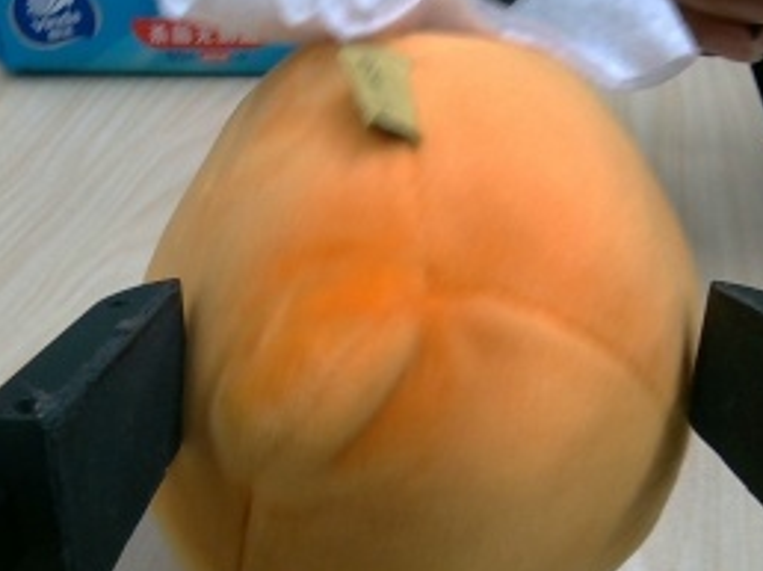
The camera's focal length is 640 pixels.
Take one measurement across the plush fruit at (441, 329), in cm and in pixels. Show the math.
Actual size ≈ 7.5 cm
Opposite edges: (187, 329), (696, 329)
Apparent size = 696 − 187 = 509 px
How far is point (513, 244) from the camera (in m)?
0.078
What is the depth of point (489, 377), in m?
0.076
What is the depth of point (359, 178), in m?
0.080
